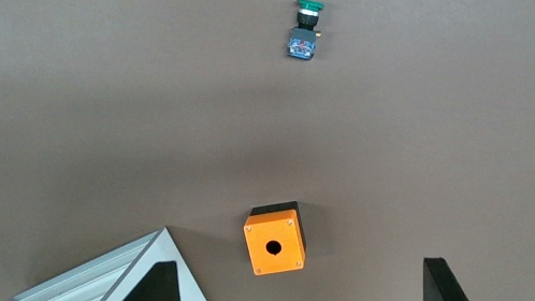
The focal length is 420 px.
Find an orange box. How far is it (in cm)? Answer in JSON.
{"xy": [275, 240], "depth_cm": 58.3}
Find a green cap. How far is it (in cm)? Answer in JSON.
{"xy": [306, 3], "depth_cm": 55.5}
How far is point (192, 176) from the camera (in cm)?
63.3
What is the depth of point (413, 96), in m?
0.602
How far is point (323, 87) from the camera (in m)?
0.602
